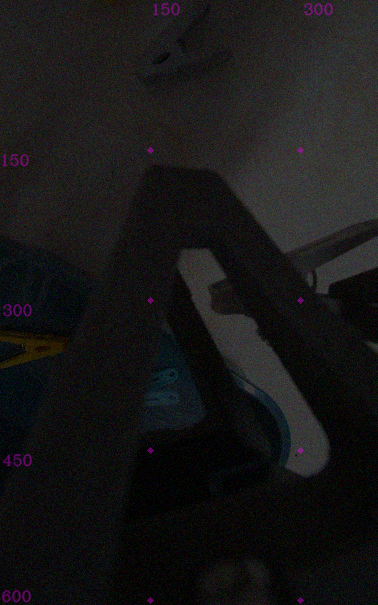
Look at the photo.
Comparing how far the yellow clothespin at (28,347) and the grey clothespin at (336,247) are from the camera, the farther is the yellow clothespin.
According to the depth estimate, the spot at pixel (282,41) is 17.7 cm from the camera.
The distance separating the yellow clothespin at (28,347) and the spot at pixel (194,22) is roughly 24.0 cm.
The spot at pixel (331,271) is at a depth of 20.6 cm.
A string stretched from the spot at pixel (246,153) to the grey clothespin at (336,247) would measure 13.1 cm.
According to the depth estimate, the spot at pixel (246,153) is 19.0 cm from the camera.
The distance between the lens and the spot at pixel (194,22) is 17.5 cm.
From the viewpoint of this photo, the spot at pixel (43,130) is 18.9 cm away.
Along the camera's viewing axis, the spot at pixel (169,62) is 17.2 cm out.
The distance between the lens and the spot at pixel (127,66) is 18.1 cm.
